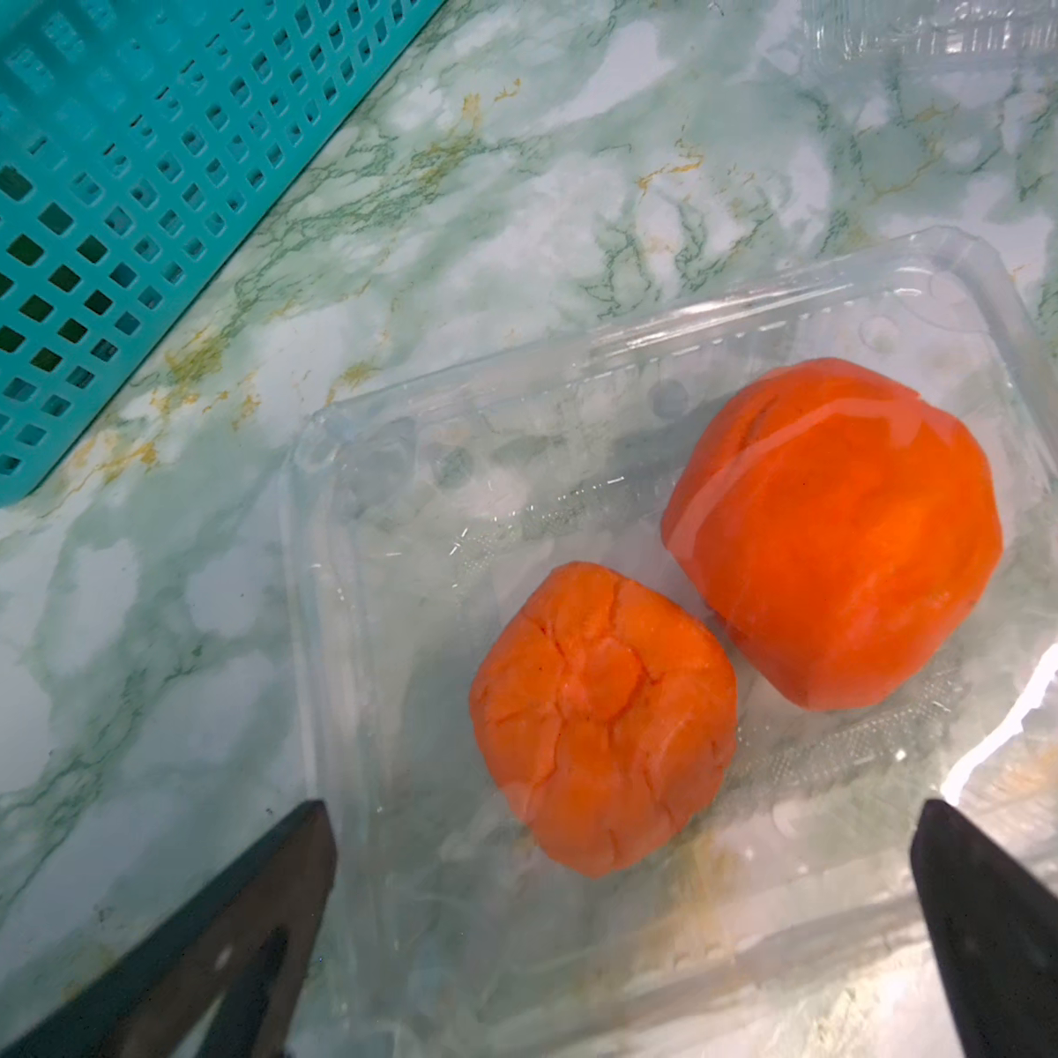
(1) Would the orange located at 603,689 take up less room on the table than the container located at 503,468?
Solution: yes
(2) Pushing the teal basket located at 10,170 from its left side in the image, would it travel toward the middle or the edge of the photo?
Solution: the middle
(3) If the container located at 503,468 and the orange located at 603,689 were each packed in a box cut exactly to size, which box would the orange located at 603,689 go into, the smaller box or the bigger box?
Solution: the smaller box
